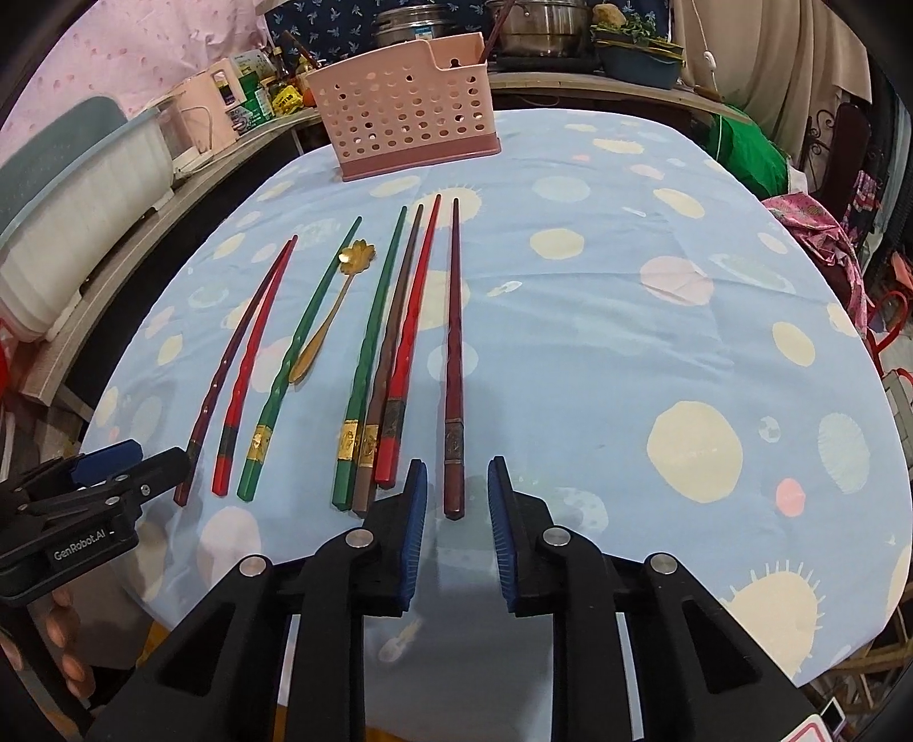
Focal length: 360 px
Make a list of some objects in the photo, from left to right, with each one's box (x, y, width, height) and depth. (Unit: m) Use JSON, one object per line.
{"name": "red chopstick", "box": [173, 253, 109, 254], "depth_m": 0.171}
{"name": "red chopstick", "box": [212, 235, 86, 262], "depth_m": 0.162}
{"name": "gold spoon", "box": [289, 240, 87, 144], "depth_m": 0.226}
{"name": "pink plastic basket", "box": [308, 33, 192, 148], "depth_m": 0.271}
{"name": "green chopstick", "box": [332, 206, 75, 305], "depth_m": 0.151}
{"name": "red chopstick", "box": [374, 193, 67, 296], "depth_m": 0.140}
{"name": "red chopstick", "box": [443, 199, 22, 321], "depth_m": 0.134}

